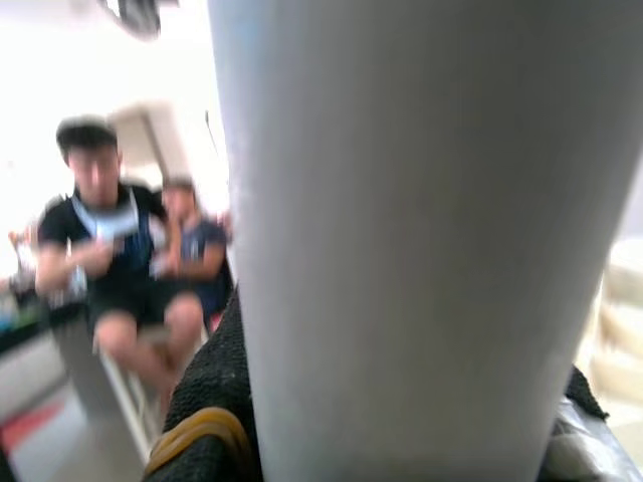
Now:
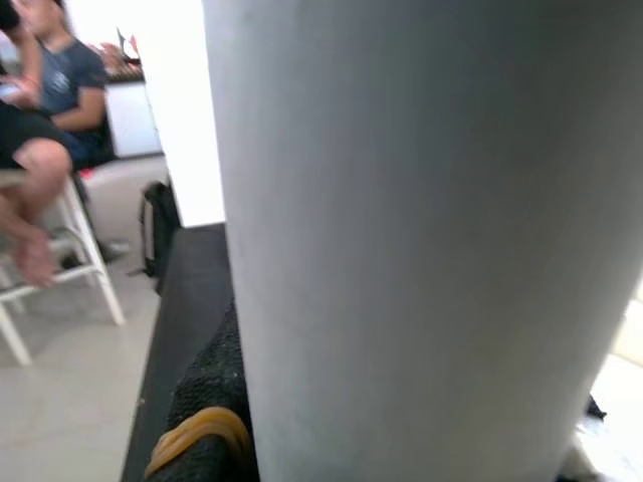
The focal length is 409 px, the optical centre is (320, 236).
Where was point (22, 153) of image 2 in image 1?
[168, 311]
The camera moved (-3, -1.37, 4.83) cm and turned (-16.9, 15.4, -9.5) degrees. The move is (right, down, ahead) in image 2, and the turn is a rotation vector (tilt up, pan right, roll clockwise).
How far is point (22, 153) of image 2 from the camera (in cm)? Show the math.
Same point in image 1: (168, 311)
Lens distortion: small
Without the rotation = (168, 311) rotated by (16.9, -15.4, 9.5) degrees = (24, 151)
Disparity in x = 24 − 22 = 2 px, too small to triangulate
Depth by eye ≈ 107.5 cm
